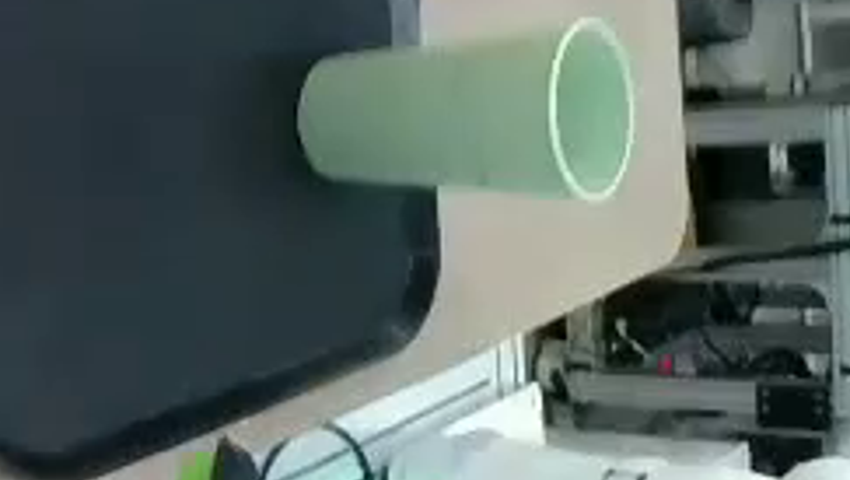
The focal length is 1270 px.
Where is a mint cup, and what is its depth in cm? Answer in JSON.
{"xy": [519, 113], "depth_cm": 58.5}
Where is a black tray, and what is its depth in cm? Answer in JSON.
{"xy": [155, 271], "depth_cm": 56.7}
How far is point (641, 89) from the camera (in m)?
1.058
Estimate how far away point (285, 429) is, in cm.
64.0
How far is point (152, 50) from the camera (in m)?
0.573
